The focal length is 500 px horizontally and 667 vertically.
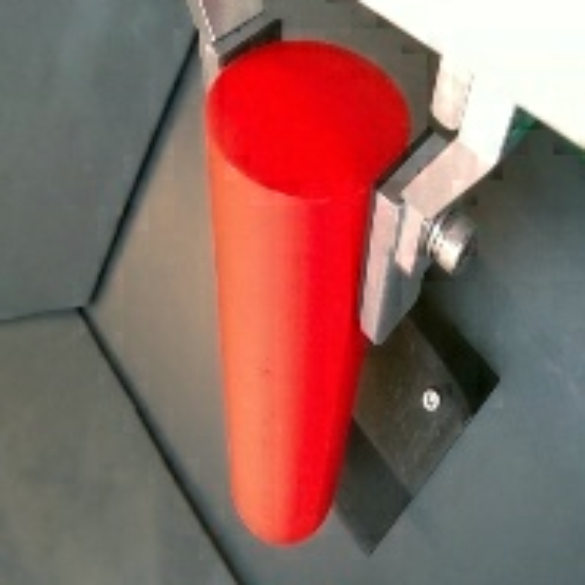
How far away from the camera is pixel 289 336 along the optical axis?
0.446 feet

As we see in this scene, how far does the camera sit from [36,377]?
1.448 feet

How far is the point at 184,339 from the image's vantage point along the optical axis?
407mm

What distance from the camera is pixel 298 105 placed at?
0.406 ft

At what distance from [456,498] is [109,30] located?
1.140 feet

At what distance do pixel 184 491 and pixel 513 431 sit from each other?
26.6 cm

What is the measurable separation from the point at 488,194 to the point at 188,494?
0.962 feet

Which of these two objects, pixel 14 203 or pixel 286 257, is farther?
pixel 14 203

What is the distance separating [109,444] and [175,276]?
0.125 metres

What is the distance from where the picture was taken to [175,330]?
41.2cm

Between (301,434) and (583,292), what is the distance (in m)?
0.182

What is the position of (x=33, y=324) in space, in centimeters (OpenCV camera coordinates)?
(-24.5, 2.3, 46.3)

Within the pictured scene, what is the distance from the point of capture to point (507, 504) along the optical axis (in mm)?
282

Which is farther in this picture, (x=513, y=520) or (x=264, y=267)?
(x=513, y=520)

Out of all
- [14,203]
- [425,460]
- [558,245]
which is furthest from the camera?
[14,203]

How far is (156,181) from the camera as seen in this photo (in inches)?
16.36

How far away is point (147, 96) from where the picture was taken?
15.50 inches

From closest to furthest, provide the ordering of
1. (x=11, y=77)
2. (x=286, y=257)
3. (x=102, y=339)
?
(x=286, y=257), (x=11, y=77), (x=102, y=339)

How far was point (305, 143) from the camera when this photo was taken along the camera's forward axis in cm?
11.6

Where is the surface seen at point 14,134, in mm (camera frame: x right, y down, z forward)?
(-223, -95, 398)

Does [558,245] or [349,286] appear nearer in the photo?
[349,286]

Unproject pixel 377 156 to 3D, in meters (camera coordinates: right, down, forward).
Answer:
(0.019, -0.023, 0.113)

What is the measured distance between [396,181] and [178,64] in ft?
1.056
